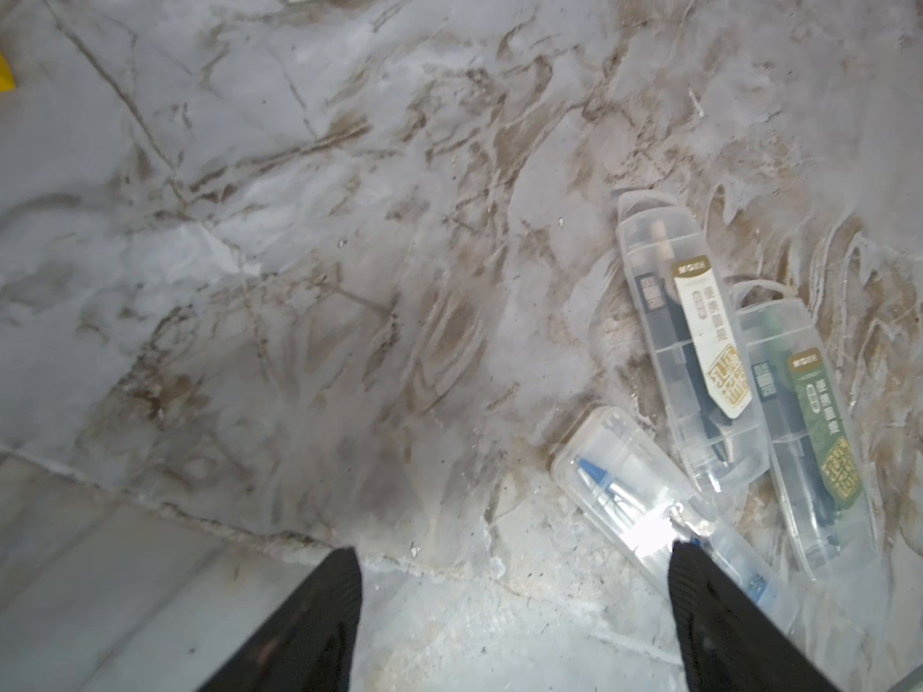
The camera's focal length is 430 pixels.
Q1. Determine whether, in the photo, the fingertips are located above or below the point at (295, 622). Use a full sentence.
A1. In the photo, the fingertips are above the point at (295, 622).

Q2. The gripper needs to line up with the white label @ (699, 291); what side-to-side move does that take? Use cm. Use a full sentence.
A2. I need to move sideways to line up with the white label @ (699, 291), and the move is 8.6 centimetres to the right.

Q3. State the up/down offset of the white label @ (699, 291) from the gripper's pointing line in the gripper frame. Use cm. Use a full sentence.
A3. Looking through the wrist camera, the vertical separation between the gripper's forward line and the white label @ (699, 291) is 0.7 centimetres up.

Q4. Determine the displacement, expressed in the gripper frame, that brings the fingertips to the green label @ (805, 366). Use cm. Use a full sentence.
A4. The hand-frame displacement from the fingertips to the green label @ (805, 366) is 14.1 centimetres to the right, 2.5 centimetres down and 11.8 centimetres forward.

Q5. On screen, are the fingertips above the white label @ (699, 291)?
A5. No.

